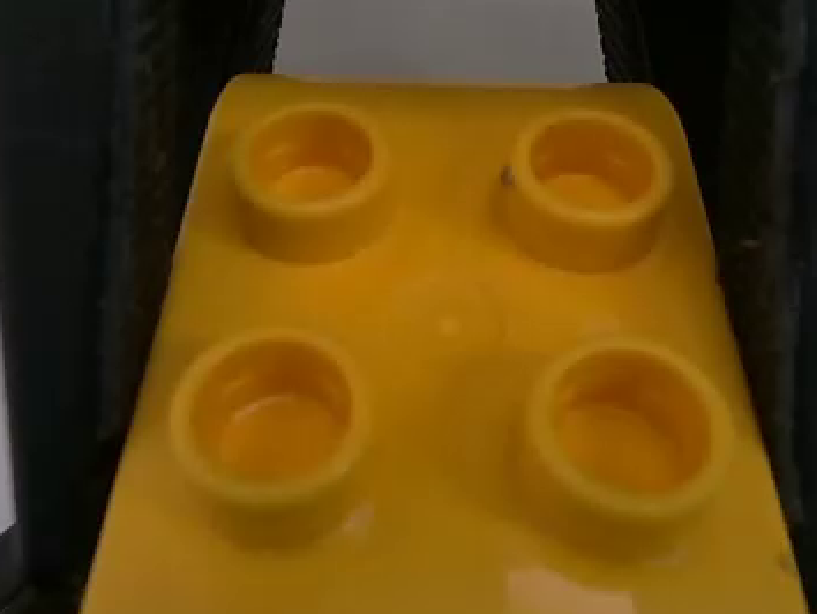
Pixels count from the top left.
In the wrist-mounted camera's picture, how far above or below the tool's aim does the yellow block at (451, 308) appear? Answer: 41 mm up.
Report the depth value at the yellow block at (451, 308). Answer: It's roughly 56 mm from the lens.
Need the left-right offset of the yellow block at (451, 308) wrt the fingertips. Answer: Probably 2 mm to the right.
